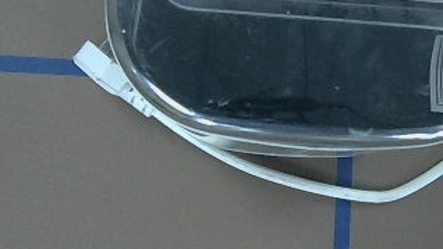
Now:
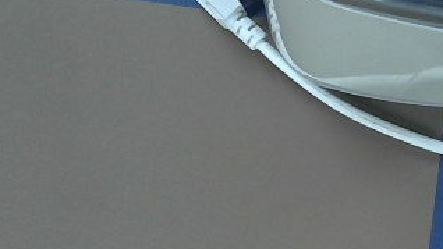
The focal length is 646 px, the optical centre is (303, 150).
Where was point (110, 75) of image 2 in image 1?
[9, 151]
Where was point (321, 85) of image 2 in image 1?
[216, 146]
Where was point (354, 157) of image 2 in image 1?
[256, 207]
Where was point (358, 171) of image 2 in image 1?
[261, 220]
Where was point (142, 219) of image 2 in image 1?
out of view
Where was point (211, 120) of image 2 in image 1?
[114, 185]
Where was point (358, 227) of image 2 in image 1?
out of view
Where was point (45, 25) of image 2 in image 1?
out of view
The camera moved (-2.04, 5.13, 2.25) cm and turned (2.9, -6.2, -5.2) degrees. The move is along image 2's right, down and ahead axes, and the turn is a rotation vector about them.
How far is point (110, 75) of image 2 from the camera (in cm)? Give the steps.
Match in image 1: (9, 151)
Lens distortion: small
Corrected for the turn = (9, 151) rotated by (-2.9, 6.2, 5.2) degrees = (89, 161)
Disparity in y = 161 - 75 = 86 px
Pixels from centre = 161 - 150 = 11 px
Depth = (focal length × move down - pixels from centre × move ahead) / disparity = (646 × 5.13 - 11 × 2.25) / 86 = (3313.98 - 24.75) / 86 = 3289.23 / 86 = 38.2 cm
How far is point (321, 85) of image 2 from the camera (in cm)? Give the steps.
Match in image 1: (216, 146)
Lens distortion: small
Corrected for the turn = (216, 146) rotated by (-2.9, 6.2, 5.2) degrees = (286, 174)
Disparity in y = 174 - 85 = 89 px
Pixels from centre = 174 - 150 = 24 px
Depth = (focal length × move down - pixels from centre × move ahead) / disparity = (646 × 5.13 - 24 × 2.25) / 89 = (3313.98 - 54) / 89 = 3259.98 / 89 = 36.6 cm
